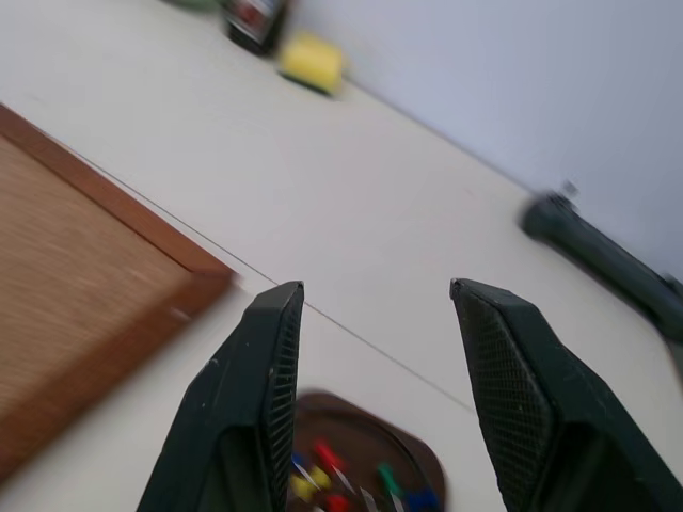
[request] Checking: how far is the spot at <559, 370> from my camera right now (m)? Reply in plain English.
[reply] Looking through the camera, the spot at <559, 370> is about 0.064 meters away.
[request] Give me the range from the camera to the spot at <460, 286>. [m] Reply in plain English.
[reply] Looking through the camera, the spot at <460, 286> is about 0.100 meters away.
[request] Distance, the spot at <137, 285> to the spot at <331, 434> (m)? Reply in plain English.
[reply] Between the spot at <137, 285> and the spot at <331, 434>, the distance is 0.121 meters.
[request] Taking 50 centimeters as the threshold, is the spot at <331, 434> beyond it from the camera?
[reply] No.
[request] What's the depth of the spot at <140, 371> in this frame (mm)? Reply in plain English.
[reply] In camera coordinates, the spot at <140, 371> has a depth of 182 millimeters.
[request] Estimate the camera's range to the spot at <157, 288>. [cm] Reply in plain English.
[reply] The camera sees the spot at <157, 288> at a depth of 21.3 centimeters.
